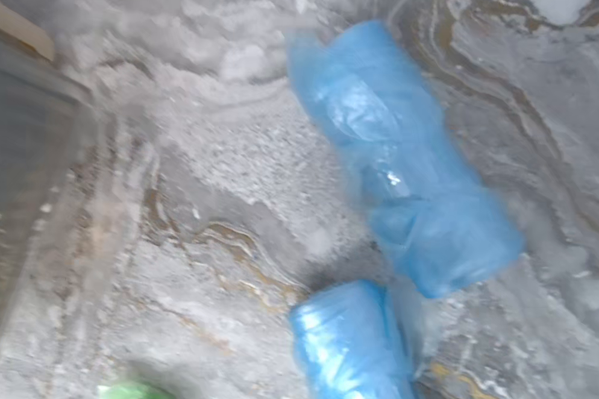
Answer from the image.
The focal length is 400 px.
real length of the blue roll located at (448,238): 4 inches.
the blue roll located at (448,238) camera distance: 5 inches.
